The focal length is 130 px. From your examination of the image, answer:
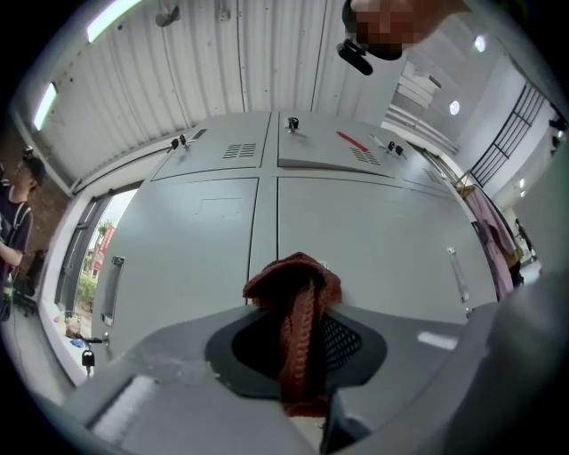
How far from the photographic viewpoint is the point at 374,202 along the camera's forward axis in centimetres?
19.6

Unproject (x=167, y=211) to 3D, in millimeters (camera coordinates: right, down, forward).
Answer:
(-187, -30, 168)

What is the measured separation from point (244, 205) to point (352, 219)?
5.93 inches

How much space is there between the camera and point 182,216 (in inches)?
6.49

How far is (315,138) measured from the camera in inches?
10.89

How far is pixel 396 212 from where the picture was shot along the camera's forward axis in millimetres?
189

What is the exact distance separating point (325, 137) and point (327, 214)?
9.53 inches

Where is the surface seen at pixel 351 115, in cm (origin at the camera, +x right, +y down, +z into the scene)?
(69.0, -123.7, 109.2)

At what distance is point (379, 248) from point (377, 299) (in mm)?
66

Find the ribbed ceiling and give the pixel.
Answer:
[177,80]

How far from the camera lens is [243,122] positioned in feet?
1.109

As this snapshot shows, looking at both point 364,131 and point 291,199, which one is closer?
point 291,199

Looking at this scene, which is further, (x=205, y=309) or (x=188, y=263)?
(x=188, y=263)

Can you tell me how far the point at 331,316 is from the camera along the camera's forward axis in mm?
72

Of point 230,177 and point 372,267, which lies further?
point 230,177

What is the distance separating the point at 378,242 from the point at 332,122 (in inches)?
17.21

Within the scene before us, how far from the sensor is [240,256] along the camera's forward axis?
14.4cm

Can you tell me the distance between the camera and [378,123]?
3.292 ft
